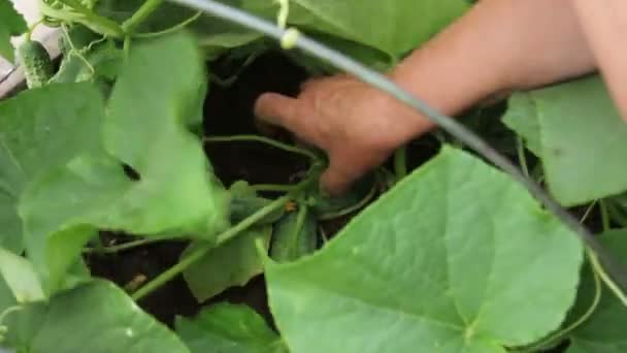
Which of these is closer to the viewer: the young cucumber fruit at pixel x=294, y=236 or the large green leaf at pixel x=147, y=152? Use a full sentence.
Of the young cucumber fruit at pixel x=294, y=236 and the large green leaf at pixel x=147, y=152, the camera is closer to the large green leaf.
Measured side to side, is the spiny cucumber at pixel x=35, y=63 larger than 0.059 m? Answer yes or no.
no
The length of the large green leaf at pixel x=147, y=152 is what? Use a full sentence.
In real life, the large green leaf at pixel x=147, y=152 is about 0.19 m long.
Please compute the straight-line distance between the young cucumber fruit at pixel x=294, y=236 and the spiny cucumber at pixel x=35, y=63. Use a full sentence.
Measured point to point, the young cucumber fruit at pixel x=294, y=236 and the spiny cucumber at pixel x=35, y=63 are 0.27 m apart.
